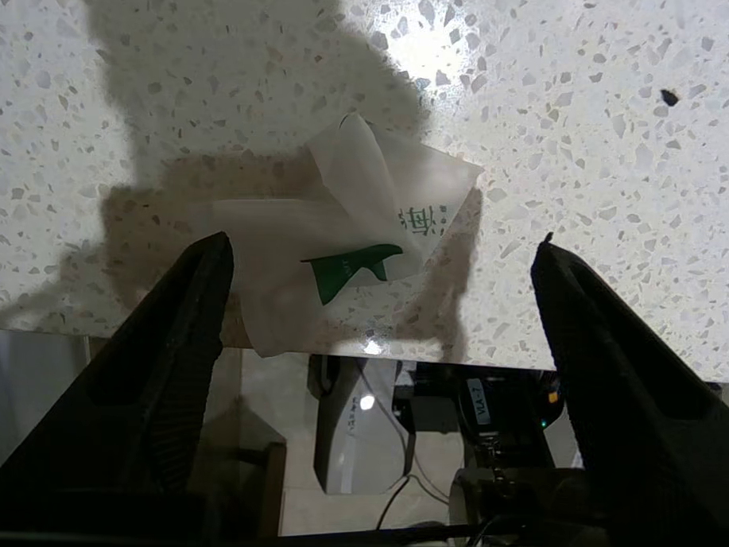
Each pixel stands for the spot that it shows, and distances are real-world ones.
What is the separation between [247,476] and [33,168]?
4.412 feet

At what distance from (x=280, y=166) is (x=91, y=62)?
6.1 centimetres

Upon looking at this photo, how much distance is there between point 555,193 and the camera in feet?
0.564

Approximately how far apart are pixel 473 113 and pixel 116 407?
0.423 feet

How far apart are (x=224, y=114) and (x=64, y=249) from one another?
0.237 feet

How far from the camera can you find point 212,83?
0.151 metres

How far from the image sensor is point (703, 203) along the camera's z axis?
17.6cm

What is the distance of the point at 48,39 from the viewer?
0.467ft

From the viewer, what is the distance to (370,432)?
102.9 cm

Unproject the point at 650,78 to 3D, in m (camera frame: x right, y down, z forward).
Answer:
(0.086, -0.059, 0.159)

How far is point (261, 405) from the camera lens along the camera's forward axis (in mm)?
1314

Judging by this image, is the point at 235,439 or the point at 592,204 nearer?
the point at 592,204

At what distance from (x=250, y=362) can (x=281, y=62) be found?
3.849 feet

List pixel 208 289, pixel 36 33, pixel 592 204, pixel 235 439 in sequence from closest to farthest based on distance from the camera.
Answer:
pixel 208 289
pixel 36 33
pixel 592 204
pixel 235 439

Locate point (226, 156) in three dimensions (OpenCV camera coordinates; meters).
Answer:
(-0.043, -0.037, 0.160)

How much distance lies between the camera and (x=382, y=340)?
19.2cm

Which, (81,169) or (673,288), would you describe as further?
(673,288)

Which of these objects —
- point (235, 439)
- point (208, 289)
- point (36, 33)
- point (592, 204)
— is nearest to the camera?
point (208, 289)

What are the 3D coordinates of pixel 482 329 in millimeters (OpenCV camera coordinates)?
(43, 20, 192)

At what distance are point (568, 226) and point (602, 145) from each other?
28mm

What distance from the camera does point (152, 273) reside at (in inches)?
6.87

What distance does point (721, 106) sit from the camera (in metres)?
0.164

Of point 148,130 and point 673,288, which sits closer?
point 148,130
